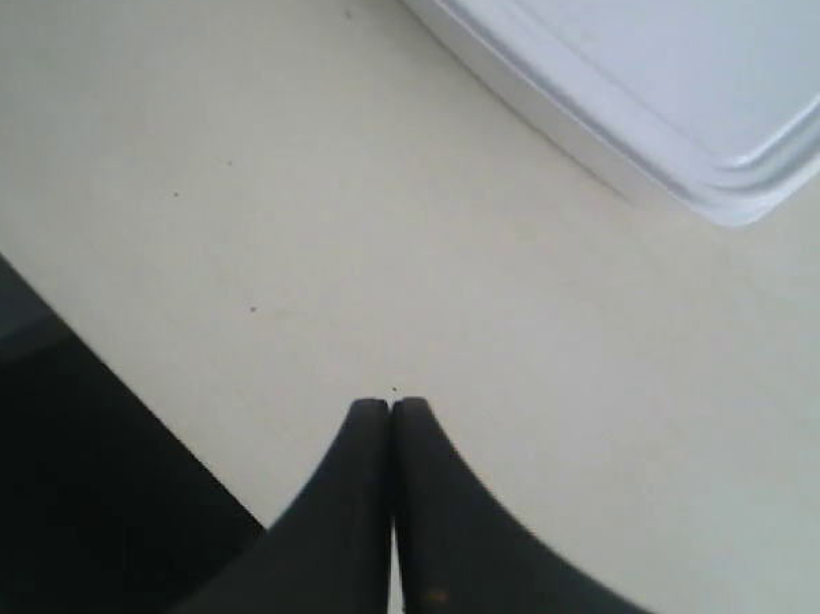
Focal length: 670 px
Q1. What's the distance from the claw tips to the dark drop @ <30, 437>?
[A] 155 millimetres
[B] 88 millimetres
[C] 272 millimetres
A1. C

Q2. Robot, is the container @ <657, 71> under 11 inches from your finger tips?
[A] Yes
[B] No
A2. A

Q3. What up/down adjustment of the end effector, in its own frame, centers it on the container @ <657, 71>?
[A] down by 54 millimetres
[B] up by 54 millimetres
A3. B

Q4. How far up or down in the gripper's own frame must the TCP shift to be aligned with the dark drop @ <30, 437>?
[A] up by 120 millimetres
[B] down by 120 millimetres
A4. B

